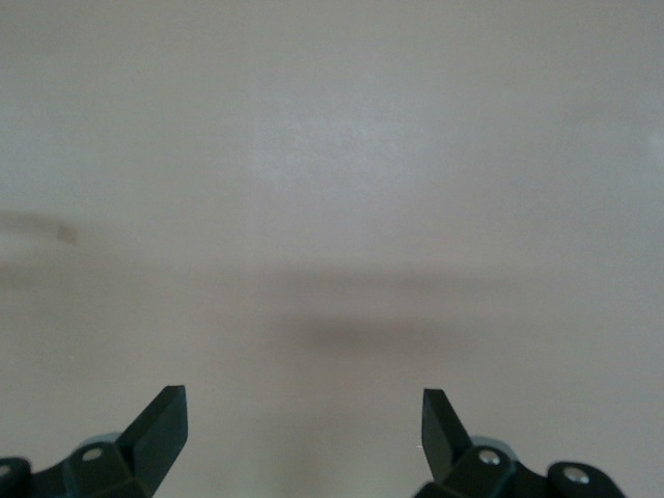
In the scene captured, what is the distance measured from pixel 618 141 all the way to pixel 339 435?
58.4cm

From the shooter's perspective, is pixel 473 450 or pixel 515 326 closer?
pixel 473 450

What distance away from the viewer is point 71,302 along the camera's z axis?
612 millimetres

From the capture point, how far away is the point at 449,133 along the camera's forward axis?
0.555m

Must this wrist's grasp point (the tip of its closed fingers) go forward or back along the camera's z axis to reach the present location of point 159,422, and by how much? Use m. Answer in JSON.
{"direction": "back", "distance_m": 0.038}

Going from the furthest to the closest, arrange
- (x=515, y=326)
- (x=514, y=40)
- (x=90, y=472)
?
(x=515, y=326), (x=514, y=40), (x=90, y=472)

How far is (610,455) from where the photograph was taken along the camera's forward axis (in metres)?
0.604

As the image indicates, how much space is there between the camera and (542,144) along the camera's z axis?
0.551 m

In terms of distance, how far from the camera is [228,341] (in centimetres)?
60.8

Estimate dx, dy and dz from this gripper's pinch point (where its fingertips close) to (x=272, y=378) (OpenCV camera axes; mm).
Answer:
(-84, 135, 449)

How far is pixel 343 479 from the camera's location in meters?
0.629

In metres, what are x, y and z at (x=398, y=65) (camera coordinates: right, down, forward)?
(0.088, -0.252, 0.546)

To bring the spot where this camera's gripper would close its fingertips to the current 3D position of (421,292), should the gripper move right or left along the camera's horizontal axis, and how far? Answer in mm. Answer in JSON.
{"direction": "right", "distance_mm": 138}

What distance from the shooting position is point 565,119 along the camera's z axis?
21.45 inches

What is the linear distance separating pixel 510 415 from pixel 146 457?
0.611 meters

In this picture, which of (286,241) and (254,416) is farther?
(254,416)

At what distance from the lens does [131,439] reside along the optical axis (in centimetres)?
11.3

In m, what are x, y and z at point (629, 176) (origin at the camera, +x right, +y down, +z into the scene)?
(0.408, -0.102, 0.551)

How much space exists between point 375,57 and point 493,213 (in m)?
0.271

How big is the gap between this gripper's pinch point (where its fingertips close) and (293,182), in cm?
44.1

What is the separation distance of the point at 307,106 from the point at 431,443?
0.507m

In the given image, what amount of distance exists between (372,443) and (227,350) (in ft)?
0.874

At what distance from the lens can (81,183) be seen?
1.927ft

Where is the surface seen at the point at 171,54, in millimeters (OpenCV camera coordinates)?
(-228, -275, 558)

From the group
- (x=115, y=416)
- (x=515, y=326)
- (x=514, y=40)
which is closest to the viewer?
(x=514, y=40)

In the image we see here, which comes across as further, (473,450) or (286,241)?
(286,241)

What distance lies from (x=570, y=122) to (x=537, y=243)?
0.170 m
